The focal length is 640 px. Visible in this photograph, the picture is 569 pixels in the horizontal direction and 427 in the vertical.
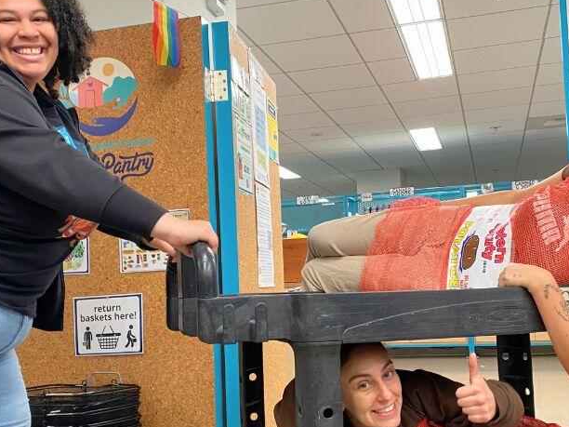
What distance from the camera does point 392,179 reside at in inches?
471

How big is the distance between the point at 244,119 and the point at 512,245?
1.66 meters

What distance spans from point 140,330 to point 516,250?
5.37ft

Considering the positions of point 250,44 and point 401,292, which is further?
point 250,44

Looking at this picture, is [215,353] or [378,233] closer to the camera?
[378,233]

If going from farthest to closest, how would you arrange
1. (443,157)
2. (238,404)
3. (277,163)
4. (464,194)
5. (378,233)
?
(443,157), (464,194), (277,163), (238,404), (378,233)

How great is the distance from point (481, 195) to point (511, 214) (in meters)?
0.26

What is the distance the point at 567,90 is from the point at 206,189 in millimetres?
1287

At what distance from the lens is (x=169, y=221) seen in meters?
0.85

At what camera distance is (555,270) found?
1.01 meters

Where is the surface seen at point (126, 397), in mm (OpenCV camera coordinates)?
(-543, 635, 2235)

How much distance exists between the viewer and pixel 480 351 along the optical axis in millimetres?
6641

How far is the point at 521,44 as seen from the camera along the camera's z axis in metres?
5.66

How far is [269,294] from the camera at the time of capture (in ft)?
2.34

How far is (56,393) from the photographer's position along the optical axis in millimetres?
2224

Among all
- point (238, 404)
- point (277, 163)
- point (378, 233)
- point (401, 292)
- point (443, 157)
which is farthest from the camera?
point (443, 157)

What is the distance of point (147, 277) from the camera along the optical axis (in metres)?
2.37

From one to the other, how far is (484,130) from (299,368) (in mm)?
8934

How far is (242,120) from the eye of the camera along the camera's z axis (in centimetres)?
253

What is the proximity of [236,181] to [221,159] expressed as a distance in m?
0.11

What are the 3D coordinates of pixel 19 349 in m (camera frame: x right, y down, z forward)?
(-1.01, 0.51, 2.46)

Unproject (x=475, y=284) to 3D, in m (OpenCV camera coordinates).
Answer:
(0.30, 0.11, 1.02)

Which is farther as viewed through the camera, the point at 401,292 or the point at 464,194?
the point at 464,194
